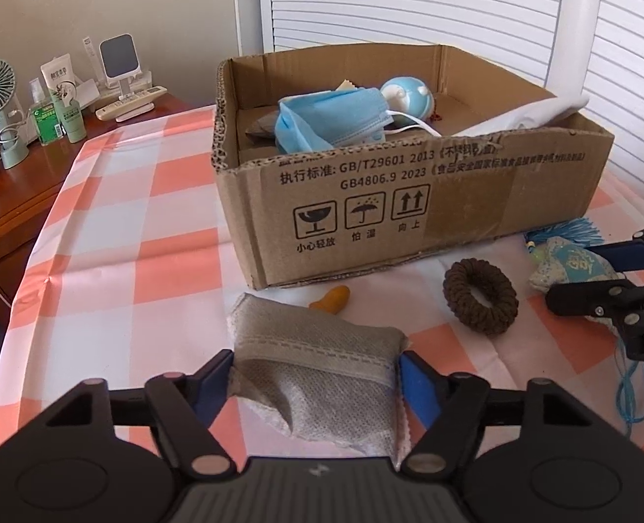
Prompt: In terms of depth, which comes first from the camera: the surface at (x=306, y=61) or the surface at (x=549, y=163)?
Response: Looks like the surface at (x=549, y=163).

Prompt: Say the depth of the surface at (x=330, y=81).
Response: The camera is 356 mm from the surface at (x=330, y=81).

Prompt: How much farther off is the surface at (x=413, y=66) than the surface at (x=419, y=305)?
Response: Roughly 174 mm.

